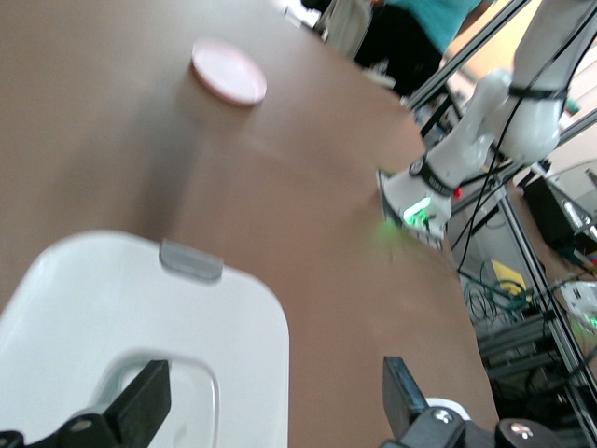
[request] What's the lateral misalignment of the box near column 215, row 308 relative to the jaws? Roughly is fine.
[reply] The horizontal offset in the image from the tool tip to the box near column 215, row 308 is 7cm to the left.
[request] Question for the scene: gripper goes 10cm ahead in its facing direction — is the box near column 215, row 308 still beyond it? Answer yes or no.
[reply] Yes.
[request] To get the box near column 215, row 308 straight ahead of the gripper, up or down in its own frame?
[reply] In the gripper's frame, pointing straight at the box near column 215, row 308 requires the gripper to move down.
